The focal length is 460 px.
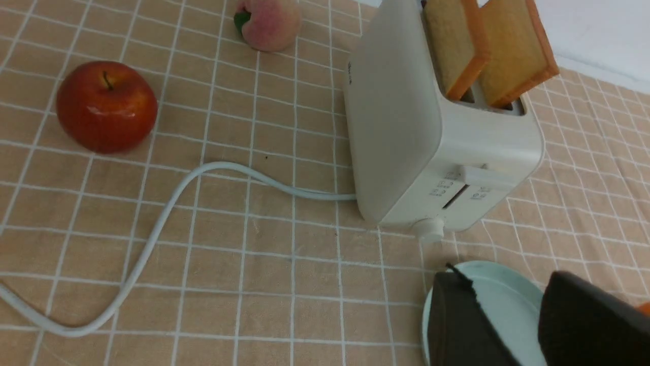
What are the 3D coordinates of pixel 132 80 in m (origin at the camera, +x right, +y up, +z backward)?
(-0.168, 0.094, -0.396)

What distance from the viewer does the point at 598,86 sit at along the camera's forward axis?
90.4cm

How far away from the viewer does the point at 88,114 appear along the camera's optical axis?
37.1 centimetres

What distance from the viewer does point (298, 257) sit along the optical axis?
0.453 meters

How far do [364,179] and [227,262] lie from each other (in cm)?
15.7

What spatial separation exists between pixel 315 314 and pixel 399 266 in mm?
115

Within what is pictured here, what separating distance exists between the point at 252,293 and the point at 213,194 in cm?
10.4

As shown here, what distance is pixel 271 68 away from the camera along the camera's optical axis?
1.865ft

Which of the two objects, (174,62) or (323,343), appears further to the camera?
(174,62)

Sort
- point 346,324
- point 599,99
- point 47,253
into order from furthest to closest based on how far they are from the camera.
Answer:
point 599,99 → point 346,324 → point 47,253

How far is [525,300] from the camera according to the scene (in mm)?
526

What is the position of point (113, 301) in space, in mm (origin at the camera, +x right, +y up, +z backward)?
(-169, -89, -362)

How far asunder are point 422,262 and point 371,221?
3.46 inches

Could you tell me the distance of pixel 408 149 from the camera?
0.390 meters

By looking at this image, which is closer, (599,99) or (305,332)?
(305,332)

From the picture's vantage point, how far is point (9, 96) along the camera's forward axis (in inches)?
16.30

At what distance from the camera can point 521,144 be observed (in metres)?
0.392

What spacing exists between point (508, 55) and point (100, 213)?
1.219 feet

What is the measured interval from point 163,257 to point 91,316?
7.1 centimetres

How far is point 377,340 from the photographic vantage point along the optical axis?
43.9 cm

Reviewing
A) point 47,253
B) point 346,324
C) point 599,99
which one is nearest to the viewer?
point 47,253

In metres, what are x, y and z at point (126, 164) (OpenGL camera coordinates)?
(-0.187, 0.023, -0.427)
